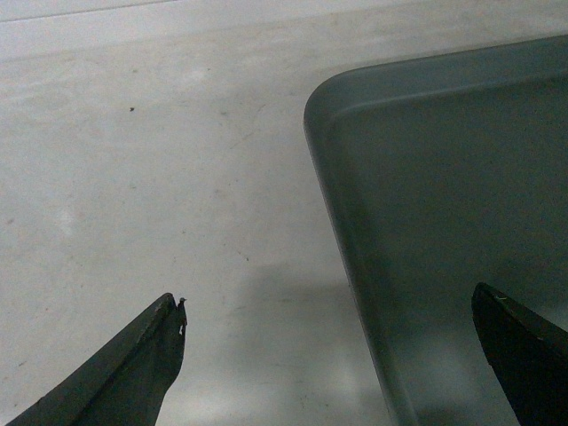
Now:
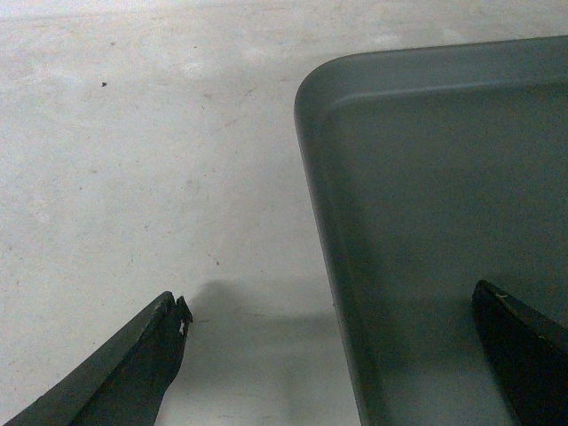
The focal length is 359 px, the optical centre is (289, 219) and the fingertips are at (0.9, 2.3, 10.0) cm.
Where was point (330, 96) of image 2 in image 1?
[334, 107]
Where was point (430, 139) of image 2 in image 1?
[426, 141]
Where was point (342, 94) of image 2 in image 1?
[345, 105]
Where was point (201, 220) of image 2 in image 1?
[230, 223]
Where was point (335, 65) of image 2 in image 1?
[337, 81]
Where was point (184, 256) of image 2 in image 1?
[218, 255]
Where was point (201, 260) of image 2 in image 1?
[233, 257]
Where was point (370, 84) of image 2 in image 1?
[370, 94]
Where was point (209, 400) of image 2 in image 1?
[251, 371]
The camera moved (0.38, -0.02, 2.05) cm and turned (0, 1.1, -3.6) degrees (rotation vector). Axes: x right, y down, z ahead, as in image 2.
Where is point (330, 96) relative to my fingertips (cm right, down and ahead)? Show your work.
Match in image 1: (334, 107)
Lens distortion: small
With the camera's turn undone = (334, 107) rotated by (0, -1.1, 3.6) degrees = (334, 110)
Disparity in y = 110 - 96 = 14 px
Pixels from centre = 110 - 219 = -109 px
Depth = (focal length * move down - pixels from centre * move ahead) / disparity = (359 * (-0.02) - (-109) * 2.05) / 14 = (-7.18 - (-223.45)) / 14 = 216.27 / 14 = 15.4 cm
Right of the camera = (x - centre x) * depth / focal length = (330 - 289) * 15.4 / 359 = 1.8 cm
Down from the camera = (y - centre y) * depth / focal length = (96 - 219) * 15.4 / 359 = -5.3 cm
Offset = (right, down, depth) - fingertips = (1.8, -5.3, 15.4) - (0.9, 2.3, 10.0) = (0.9, -7.6, 5.4) cm
Would the fingertips close on that exact spot? no
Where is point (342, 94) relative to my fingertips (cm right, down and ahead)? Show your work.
Match in image 1: (345, 105)
Lens distortion: small
With the camera's turn undone = (345, 105) rotated by (0, -1.1, 3.6) degrees = (345, 109)
Disparity in y = 109 - 94 = 15 px
Pixels from centre = 109 - 219 = -110 px
Depth = (focal length * move down - pixels from centre * move ahead) / disparity = (359 * (-0.02) - (-110) * 2.05) / 15 = (-7.18 - (-225.5)) / 15 = 218.32 / 15 = 14.6 cm
Right of the camera = (x - centre x) * depth / focal length = (342 - 289) * 14.6 / 359 = 2.2 cm
Down from the camera = (y - centre y) * depth / focal length = (94 - 219) * 14.6 / 359 = -5.1 cm
Offset = (right, down, depth) - fingertips = (2.2, -5.1, 14.6) - (0.9, 2.3, 10.0) = (1.3, -7.4, 4.6) cm
Would the fingertips close on that exact spot? no
